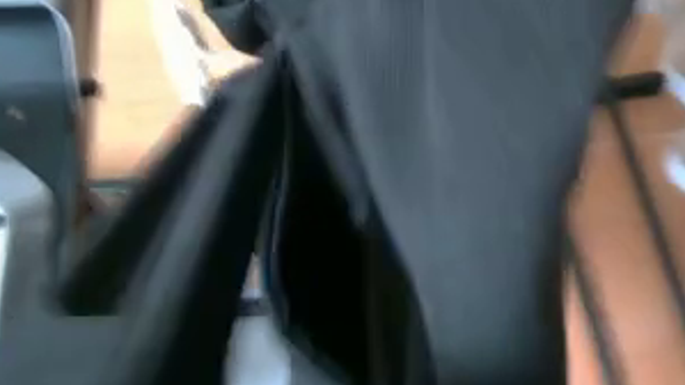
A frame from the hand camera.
Which is nearer in depth, the spot at pixel (76, 83) or the spot at pixel (667, 370)?
Answer: The spot at pixel (76, 83), I think.
the depth at the spot at pixel (136, 154), in mm?
Answer: About 1251 mm.
Could you check if the spot at pixel (676, 74) is closer to the camera than 990 mm?
Answer: nope
Which one is more distant from the lens: the spot at pixel (679, 37) or the spot at pixel (5, 120)?
Answer: The spot at pixel (679, 37), I'd say.
At what distance from the camera does the spot at pixel (46, 223) appear, in mm?
Answer: Roughly 369 mm.
Estimate the true distance between the spot at pixel (76, 83) and the spot at pixel (679, 37). I need it in mm.
Answer: Straight line: 1201 mm.
